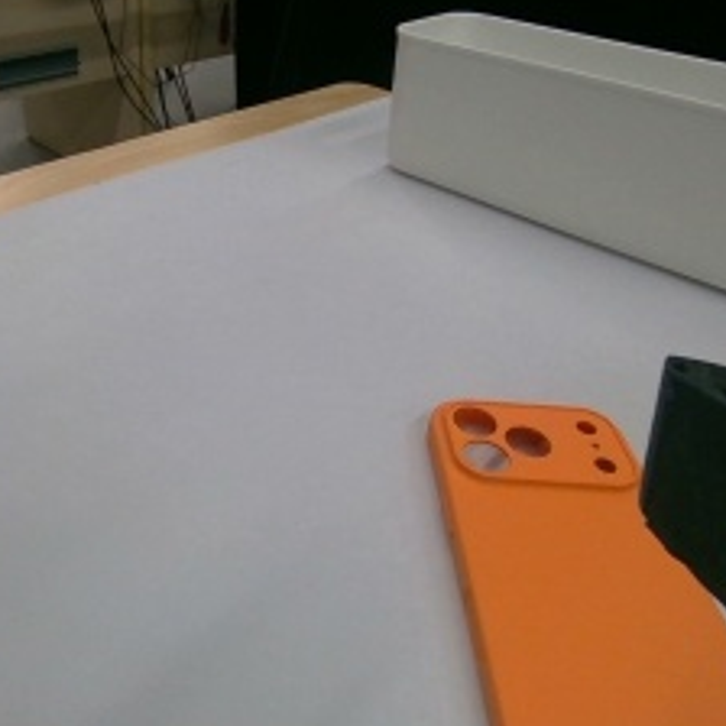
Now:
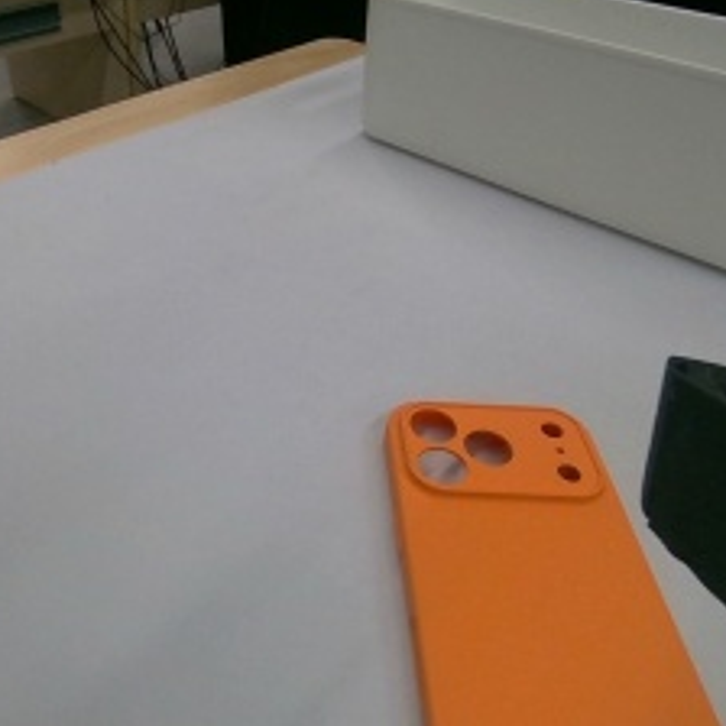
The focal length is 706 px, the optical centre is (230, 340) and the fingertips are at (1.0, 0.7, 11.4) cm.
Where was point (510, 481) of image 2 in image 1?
[551, 471]
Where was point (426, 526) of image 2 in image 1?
[475, 509]
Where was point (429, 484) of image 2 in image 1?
[476, 472]
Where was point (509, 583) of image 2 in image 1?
[557, 561]
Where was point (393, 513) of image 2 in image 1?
[440, 500]
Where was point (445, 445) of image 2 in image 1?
[488, 439]
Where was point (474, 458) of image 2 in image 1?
[516, 451]
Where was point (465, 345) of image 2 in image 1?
[497, 354]
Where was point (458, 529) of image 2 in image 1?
[507, 513]
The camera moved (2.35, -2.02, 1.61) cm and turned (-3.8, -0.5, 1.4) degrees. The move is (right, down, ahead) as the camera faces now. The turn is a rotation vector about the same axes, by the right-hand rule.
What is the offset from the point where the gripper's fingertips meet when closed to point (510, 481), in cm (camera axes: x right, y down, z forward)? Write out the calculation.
In image 1: (551, 471)
Lens distortion: small
Corrected for the turn = (551, 471) rotated by (3.8, 0.5, -1.4) degrees = (558, 416)
Shift in y = 416 - 481 = -65 px
Pixels from centre = 416 - 340 = 76 px
Depth = (focal length × move down - pixels from centre × move ahead) / shift = (706 × (-2.02) - 76 × 1.61) / (-65) = (-1426.12 - 122.36) / (-65) = -1548.48 / (-65) = 23.8 cm
Right of the camera = (x - centre x) × depth / focal length = (510 - 230) × 23.8 / 706 = 9.4 cm
Down from the camera = (y - centre y) × depth / focal length = (481 - 340) × 23.8 / 706 = 4.8 cm
From the fingertips = (right, down, depth) - fingertips = (9.4, 4.8, 23.8) - (1.0, 0.7, 11.4) = (8.4, 4.1, 12.4) cm
Is that point where the fingertips would close? no
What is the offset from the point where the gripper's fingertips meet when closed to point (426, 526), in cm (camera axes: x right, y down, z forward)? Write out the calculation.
In image 1: (475, 509)
Lens distortion: small
Corrected for the turn = (475, 509) rotated by (3.8, 0.5, -1.4) degrees = (482, 455)
Shift in y = 455 - 526 = -71 px
Pixels from centre = 455 - 340 = 115 px
Depth = (focal length × move down - pixels from centre × move ahead) / shift = (706 × (-2.02) - 115 × 1.61) / (-71) = (-1426.12 - 185.15) / (-71) = -1611.27 / (-71) = 22.7 cm
Right of the camera = (x - centre x) × depth / focal length = (426 - 230) × 22.7 / 706 = 6.3 cm
Down from the camera = (y - centre y) × depth / focal length = (526 - 340) × 22.7 / 706 = 6.0 cm
From the fingertips = (right, down, depth) - fingertips = (6.3, 6.0, 22.7) - (1.0, 0.7, 11.4) = (5.3, 5.3, 11.3) cm
Is that point where the fingertips would close? no
